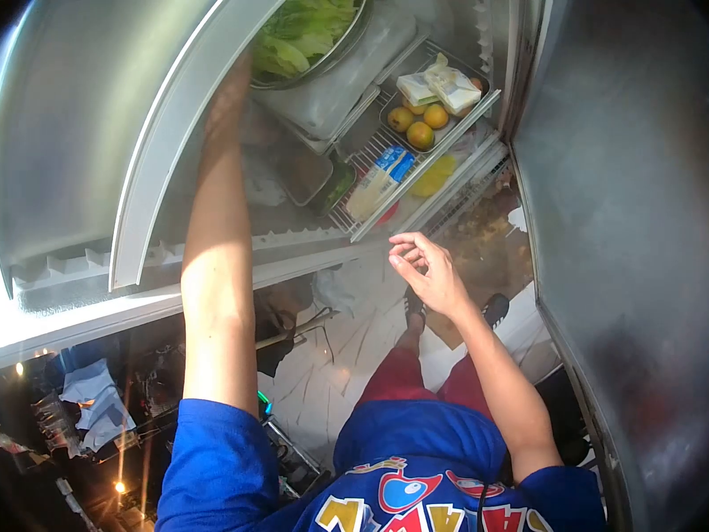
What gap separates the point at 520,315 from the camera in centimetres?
109.9

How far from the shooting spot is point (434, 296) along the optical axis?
1.157 ft

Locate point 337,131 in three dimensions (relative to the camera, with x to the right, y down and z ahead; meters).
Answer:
(-0.032, -0.238, 0.443)

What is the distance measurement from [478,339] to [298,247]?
351 mm

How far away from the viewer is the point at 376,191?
560 mm

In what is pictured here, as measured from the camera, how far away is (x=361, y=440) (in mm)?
443

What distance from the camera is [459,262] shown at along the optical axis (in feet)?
3.911

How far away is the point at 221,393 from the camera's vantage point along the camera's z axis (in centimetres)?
18.6

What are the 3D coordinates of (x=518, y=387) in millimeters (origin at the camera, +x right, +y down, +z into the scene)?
(221, 167, 296)

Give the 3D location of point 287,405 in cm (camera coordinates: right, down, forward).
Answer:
(-51.8, 106.7, 184.8)

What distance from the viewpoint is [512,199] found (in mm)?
1054

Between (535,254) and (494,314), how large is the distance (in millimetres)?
457

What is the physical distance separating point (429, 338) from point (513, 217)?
698mm

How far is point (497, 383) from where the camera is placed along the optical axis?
31.3cm

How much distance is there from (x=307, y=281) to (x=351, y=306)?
284 millimetres

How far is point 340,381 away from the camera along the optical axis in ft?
5.202

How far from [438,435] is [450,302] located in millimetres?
270
